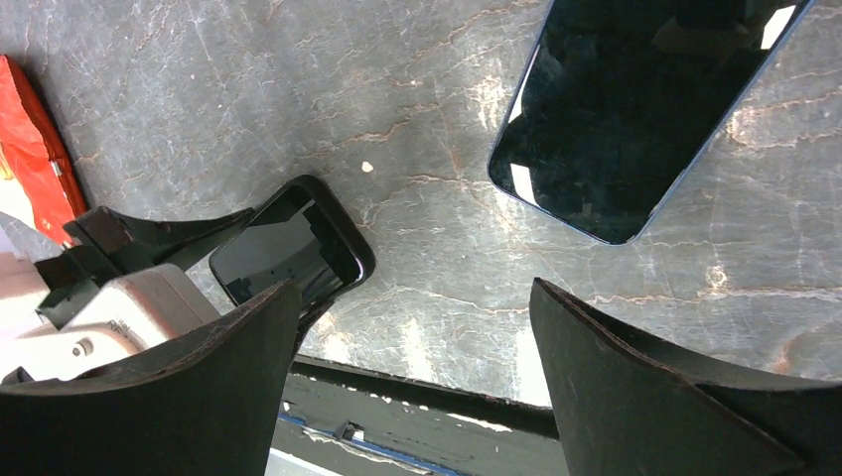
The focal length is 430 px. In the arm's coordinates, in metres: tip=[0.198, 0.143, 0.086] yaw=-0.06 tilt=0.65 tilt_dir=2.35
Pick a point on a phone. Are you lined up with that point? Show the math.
Phone: at (299, 243)
Going straight down, the gripper lands at: (492, 211)
Offset right in the picture: about -0.121 m
Offset up in the picture: about -0.040 m
Picture right, in the arm's axes = (cos(yaw), sin(yaw)) = (cos(-0.06), sin(-0.06)) = (0.998, -0.060)
Picture up, in the arm's axes = (-sin(yaw), cos(yaw)) = (0.060, 0.998)
Move = offset right * picture right + offset up * picture up = -0.121 * (0.998, -0.060) + (-0.040) * (0.060, 0.998) = (-0.123, -0.033) m
Goal = tip + move = (0.198, 0.143) + (-0.123, -0.033) = (0.075, 0.110) m
Distance to move = sqrt((-0.123)^2 + (-0.033)^2) = 0.127 m
Lined up (within 0.02 m)? 0.127 >= 0.02, so no
